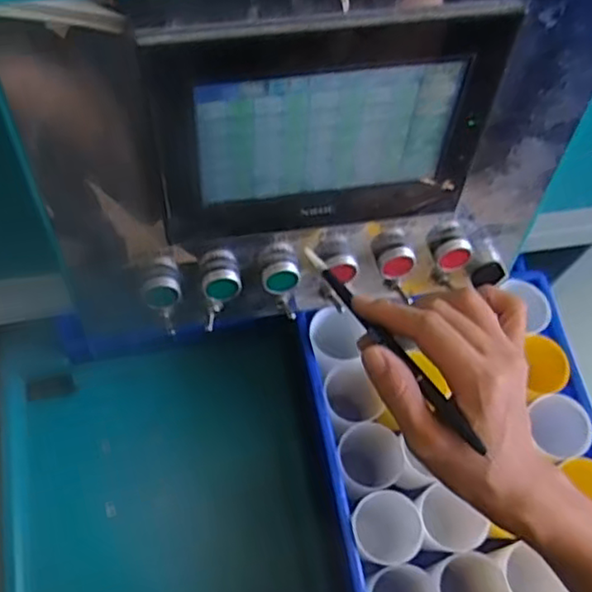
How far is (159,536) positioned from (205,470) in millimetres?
83

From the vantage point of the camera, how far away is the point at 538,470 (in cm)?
35.9

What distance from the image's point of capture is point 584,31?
1.261 feet

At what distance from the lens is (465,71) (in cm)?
38.2

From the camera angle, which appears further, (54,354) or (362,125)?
(54,354)

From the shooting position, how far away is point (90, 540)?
2.123ft

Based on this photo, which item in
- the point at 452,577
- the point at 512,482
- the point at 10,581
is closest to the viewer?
the point at 512,482

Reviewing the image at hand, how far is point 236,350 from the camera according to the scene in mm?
731

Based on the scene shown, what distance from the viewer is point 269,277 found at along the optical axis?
0.477m

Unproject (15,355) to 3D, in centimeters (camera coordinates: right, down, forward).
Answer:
(-30.9, 6.5, 69.1)

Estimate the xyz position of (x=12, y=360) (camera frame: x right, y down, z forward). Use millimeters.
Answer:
(-312, 70, 690)

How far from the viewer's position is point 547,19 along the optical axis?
14.68 inches

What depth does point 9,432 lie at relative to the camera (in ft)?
2.200

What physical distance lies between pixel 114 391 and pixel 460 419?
18.99 inches

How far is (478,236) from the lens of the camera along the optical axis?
0.526 meters

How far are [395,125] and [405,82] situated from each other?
28 mm

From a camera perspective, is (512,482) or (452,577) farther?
(452,577)

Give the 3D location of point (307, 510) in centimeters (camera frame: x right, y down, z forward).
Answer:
(1.2, 22.3, 65.9)

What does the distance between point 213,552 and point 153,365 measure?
21.8 centimetres

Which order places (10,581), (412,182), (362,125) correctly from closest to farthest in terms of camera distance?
(362,125) → (412,182) → (10,581)

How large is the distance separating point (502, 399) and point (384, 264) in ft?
0.576

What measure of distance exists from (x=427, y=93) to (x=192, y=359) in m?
0.442

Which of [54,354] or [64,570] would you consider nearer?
[64,570]
